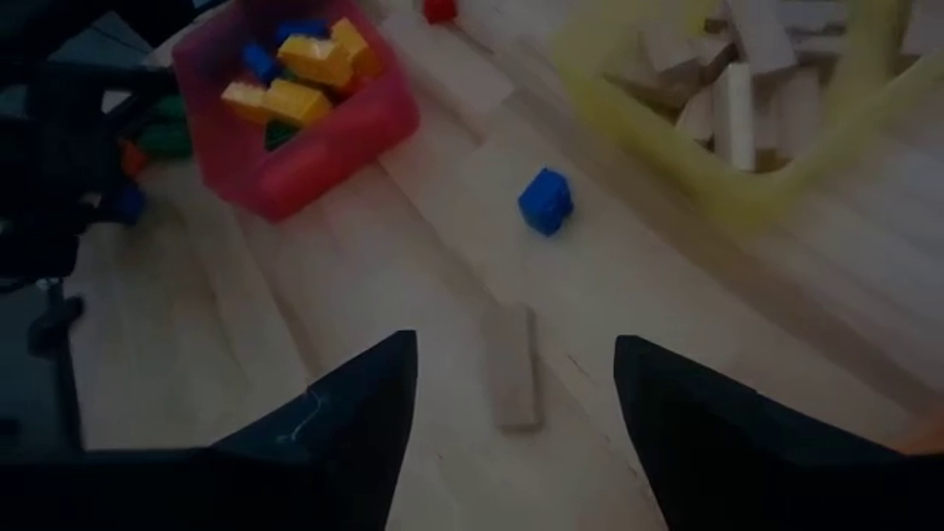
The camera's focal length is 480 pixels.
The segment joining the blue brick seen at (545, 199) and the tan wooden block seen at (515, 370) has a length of 0.11 metres.
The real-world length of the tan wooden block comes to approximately 0.08 metres.
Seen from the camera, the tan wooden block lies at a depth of 0.29 metres.
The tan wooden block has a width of 0.03 metres.
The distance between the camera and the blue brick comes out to 0.32 metres.
